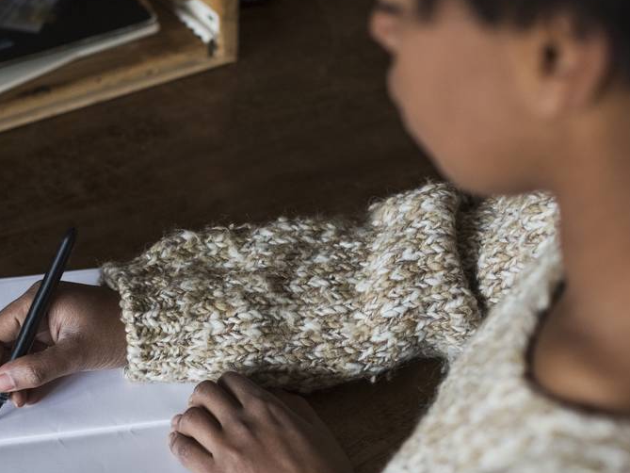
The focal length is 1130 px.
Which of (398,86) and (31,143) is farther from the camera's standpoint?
(31,143)

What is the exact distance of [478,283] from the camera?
0.78m

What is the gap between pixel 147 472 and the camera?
2.36ft

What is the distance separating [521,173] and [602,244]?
4 centimetres

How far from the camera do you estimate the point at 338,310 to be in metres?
0.78

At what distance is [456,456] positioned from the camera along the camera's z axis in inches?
20.7

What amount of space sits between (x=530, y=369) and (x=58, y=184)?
1.70 feet

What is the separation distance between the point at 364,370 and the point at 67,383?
0.20 meters

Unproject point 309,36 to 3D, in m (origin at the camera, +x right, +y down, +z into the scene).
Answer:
(-0.01, -0.19, 1.08)

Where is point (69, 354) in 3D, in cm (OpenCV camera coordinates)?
(-17, 8, 76)

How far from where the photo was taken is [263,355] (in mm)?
764

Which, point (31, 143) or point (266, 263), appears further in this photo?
point (31, 143)

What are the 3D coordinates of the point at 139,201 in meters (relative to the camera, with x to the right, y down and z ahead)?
(-0.14, -0.03, 0.91)

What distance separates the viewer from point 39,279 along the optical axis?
83cm

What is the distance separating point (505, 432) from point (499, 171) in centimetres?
11

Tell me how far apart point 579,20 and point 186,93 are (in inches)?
25.9

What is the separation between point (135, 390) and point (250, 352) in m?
0.08

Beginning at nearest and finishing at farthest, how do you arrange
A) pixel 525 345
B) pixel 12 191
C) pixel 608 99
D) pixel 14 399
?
pixel 608 99 → pixel 525 345 → pixel 14 399 → pixel 12 191

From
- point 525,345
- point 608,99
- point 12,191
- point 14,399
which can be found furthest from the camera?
point 12,191

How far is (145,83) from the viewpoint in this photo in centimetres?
101

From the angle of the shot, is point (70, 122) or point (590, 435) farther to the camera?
point (70, 122)

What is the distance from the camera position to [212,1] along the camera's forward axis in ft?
3.36

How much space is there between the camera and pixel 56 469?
0.72 meters
